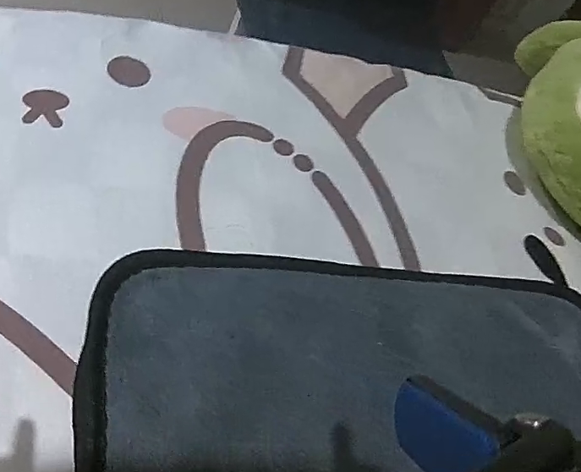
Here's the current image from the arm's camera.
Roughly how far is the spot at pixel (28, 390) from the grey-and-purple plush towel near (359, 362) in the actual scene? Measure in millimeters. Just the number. 136
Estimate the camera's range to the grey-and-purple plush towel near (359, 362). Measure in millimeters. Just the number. 266
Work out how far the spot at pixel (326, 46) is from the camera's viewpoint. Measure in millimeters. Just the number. 1007
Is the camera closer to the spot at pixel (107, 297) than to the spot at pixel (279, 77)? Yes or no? Yes.
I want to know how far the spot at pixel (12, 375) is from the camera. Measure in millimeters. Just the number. 213
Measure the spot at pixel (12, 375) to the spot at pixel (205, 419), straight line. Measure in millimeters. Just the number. 73
